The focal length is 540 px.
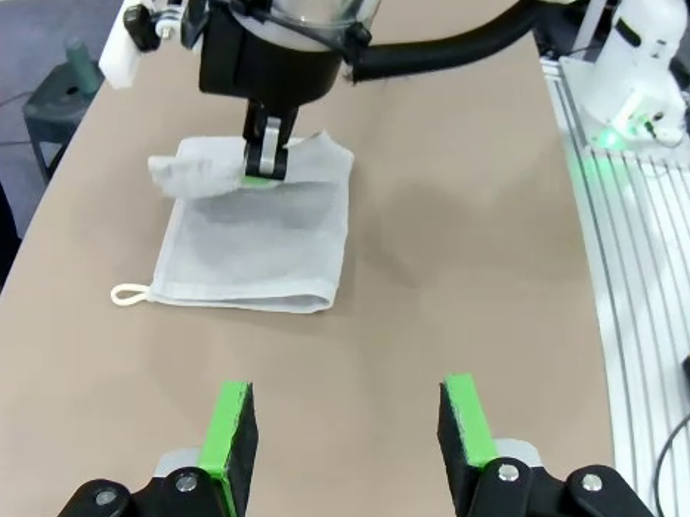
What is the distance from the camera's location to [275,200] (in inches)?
21.40

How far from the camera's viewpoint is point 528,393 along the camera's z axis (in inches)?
17.40

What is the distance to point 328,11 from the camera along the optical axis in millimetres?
255

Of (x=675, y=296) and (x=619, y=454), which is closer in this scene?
(x=619, y=454)

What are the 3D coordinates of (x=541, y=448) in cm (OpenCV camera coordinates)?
(16.6, 16.1, 41.4)

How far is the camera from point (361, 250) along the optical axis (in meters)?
0.516

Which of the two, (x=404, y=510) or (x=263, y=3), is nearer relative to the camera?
(x=263, y=3)

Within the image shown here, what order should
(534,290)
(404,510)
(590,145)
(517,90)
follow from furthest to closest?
1. (590,145)
2. (517,90)
3. (534,290)
4. (404,510)

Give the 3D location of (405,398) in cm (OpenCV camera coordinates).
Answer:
(5.1, 11.7, 43.7)

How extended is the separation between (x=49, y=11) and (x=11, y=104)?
0.776 metres

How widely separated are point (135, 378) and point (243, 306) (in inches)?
4.63

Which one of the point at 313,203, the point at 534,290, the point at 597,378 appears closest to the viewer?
the point at 597,378

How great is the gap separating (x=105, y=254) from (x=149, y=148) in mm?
147

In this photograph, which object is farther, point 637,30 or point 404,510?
point 637,30

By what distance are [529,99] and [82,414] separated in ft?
2.066

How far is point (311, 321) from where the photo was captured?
0.474 meters

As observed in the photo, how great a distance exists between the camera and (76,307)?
1.538 ft

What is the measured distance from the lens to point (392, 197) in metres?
0.553

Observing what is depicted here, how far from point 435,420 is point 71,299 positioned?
1.166ft

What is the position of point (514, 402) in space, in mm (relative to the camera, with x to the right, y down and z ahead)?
(147, 124, 437)

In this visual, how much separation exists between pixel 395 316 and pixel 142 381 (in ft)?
0.758

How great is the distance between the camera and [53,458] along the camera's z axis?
1.278ft

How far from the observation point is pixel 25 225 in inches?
62.28
